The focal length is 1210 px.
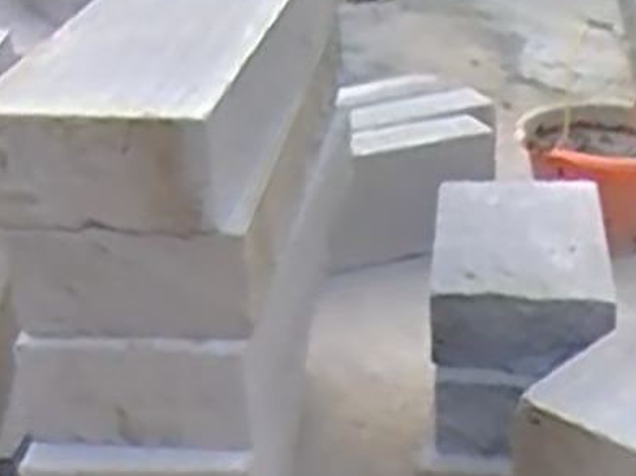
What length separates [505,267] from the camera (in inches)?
54.16

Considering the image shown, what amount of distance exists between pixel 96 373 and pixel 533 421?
1.317 feet

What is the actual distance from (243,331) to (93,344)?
128 mm

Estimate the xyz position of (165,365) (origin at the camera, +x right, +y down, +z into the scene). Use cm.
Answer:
(-12.8, 10.8, 103.1)

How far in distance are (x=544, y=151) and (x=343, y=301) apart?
16.83 inches

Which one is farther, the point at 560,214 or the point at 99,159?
the point at 560,214

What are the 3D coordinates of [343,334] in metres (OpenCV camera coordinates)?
(0.041, 0.152, 1.909)

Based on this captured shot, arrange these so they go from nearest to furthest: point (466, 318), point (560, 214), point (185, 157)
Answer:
point (185, 157) < point (466, 318) < point (560, 214)

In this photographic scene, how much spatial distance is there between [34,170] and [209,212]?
0.14 metres

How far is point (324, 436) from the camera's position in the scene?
1.67m

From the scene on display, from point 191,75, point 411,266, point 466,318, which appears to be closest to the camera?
point 191,75

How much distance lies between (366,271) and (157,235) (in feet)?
3.41

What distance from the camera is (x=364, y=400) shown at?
5.660 ft

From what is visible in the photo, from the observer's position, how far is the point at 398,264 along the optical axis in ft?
6.60

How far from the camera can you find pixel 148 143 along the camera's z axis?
0.96 m

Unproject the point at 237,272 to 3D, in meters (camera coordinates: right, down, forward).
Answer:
(-0.067, 0.029, 1.022)

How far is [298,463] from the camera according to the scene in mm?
1623

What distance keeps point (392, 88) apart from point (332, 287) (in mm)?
481

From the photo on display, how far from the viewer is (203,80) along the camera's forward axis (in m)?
1.04

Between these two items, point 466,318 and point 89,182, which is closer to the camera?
point 89,182

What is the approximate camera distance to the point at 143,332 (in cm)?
103.3

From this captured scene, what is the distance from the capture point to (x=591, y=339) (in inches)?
50.90
